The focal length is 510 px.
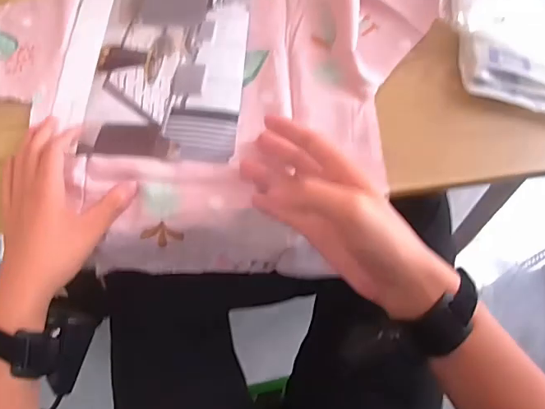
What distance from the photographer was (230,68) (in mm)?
458

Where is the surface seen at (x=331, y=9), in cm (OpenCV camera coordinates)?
(6.5, -19.6, 48.2)

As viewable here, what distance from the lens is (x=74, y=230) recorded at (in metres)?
0.375

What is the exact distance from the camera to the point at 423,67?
18.20 inches

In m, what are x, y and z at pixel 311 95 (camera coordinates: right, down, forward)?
(0.037, -0.099, 0.451)

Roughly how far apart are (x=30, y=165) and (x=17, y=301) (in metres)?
0.122

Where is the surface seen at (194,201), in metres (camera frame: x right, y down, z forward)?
(-0.065, -0.003, 0.417)

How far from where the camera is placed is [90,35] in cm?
47.4

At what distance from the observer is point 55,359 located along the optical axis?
1.173ft

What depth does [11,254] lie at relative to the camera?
351mm

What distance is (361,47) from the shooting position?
1.574 feet

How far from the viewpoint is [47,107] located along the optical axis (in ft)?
1.461

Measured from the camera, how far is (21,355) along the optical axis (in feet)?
1.038
